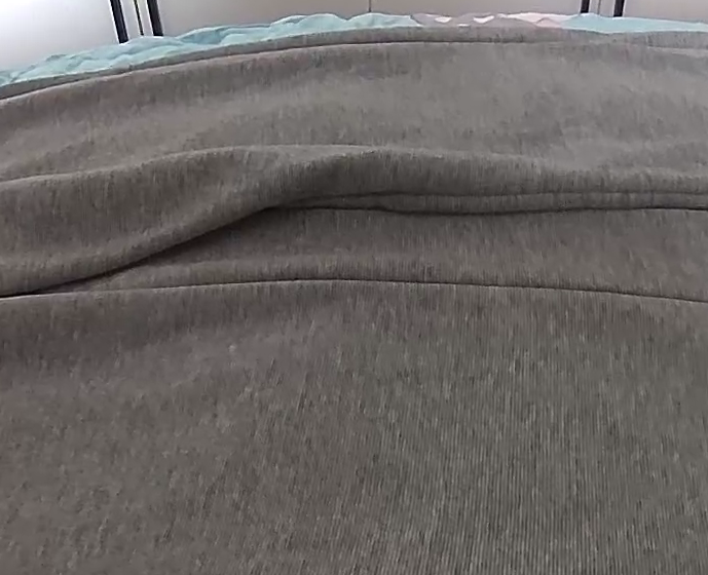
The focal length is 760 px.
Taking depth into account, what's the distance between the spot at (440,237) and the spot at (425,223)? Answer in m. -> Looks like 0.011 m.
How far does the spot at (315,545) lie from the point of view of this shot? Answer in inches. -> The camera is 8.3 in from the spot at (315,545).
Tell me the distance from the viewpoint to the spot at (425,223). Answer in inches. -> I'd estimate 12.0 in.
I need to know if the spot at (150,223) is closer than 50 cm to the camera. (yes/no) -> Yes
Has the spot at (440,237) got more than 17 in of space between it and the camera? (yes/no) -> No
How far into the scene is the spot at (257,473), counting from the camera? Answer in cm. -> 23.5 cm or so.
